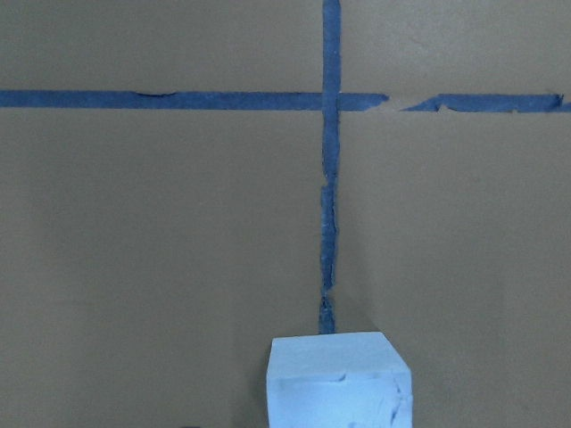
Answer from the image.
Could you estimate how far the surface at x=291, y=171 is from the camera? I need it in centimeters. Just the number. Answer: 23.1
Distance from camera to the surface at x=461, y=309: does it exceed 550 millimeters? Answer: no
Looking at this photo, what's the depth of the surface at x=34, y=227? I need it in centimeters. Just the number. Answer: 23.2
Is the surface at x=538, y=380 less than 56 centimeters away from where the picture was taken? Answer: yes
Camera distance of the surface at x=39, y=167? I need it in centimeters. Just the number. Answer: 23.2
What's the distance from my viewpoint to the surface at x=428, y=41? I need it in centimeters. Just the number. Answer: 23.1
